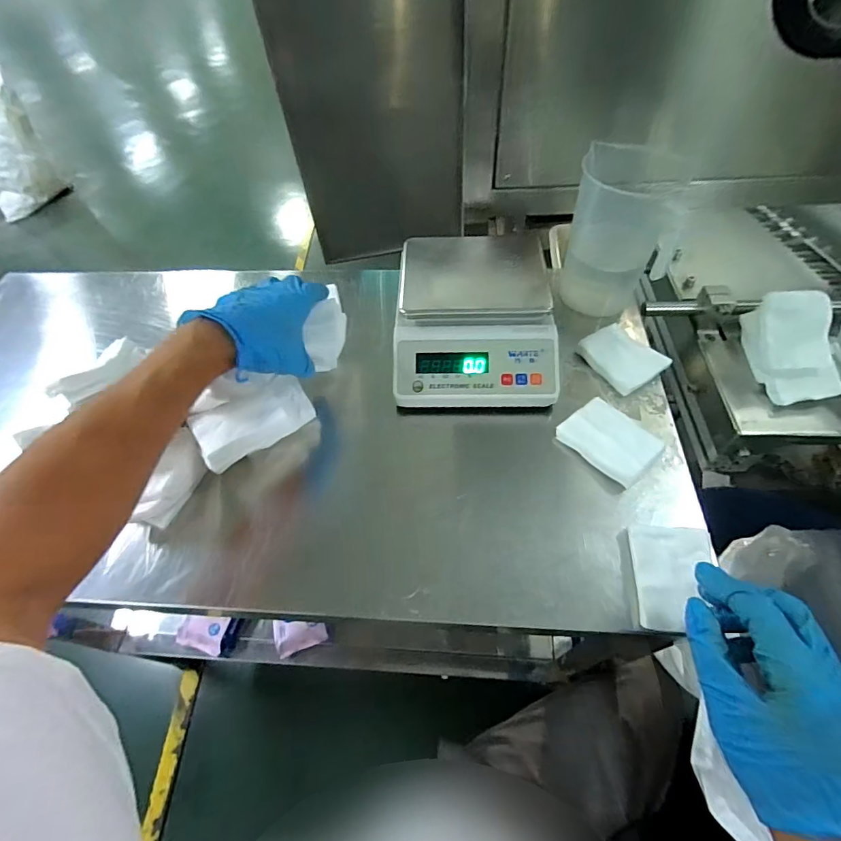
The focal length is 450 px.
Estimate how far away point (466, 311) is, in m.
0.51
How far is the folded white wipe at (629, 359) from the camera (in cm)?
54.4
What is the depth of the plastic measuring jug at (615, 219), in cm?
56.8
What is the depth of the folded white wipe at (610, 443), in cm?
49.1
